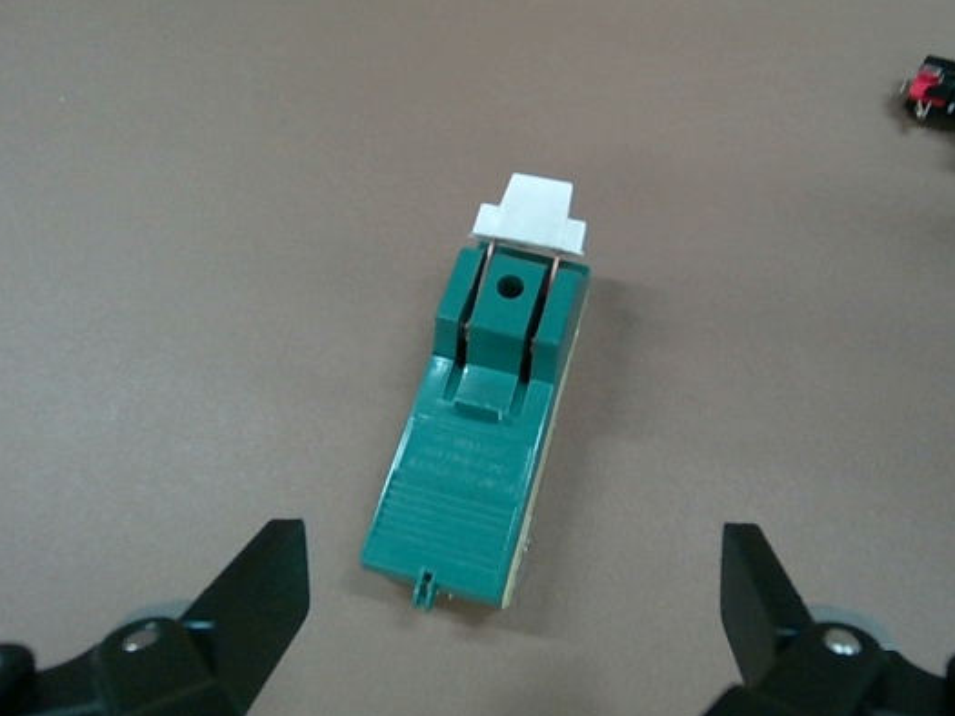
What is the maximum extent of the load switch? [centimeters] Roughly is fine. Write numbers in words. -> fourteen centimetres
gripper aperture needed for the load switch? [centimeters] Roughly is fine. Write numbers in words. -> four centimetres
